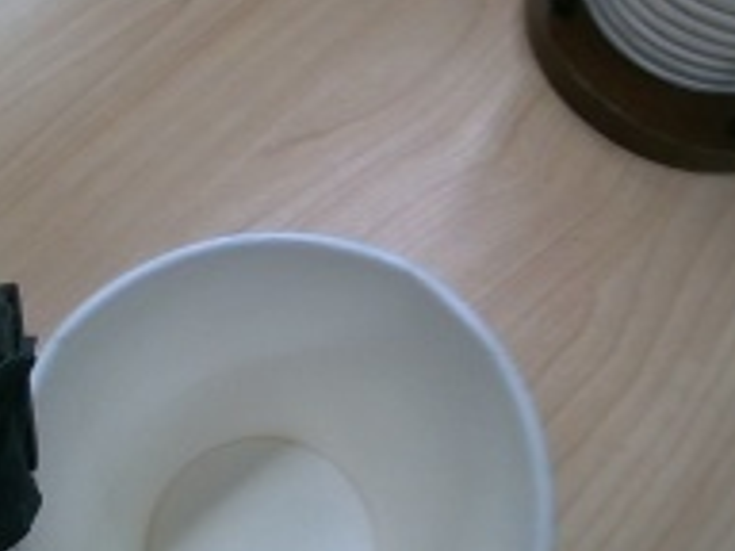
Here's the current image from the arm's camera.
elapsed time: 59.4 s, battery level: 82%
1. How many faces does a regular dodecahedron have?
Twelve faces
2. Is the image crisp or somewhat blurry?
Somewhat blurry
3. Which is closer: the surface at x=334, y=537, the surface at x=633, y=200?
It looks like the surface at x=334, y=537 is nearer.
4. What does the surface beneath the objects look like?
Light wood grain
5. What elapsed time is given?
The elapsed time given is 59.4 seconds.
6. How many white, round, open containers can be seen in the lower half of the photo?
One
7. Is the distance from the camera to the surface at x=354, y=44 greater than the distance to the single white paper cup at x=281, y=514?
Yep
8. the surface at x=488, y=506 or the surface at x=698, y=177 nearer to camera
The surface at x=488, y=506 is nearer.
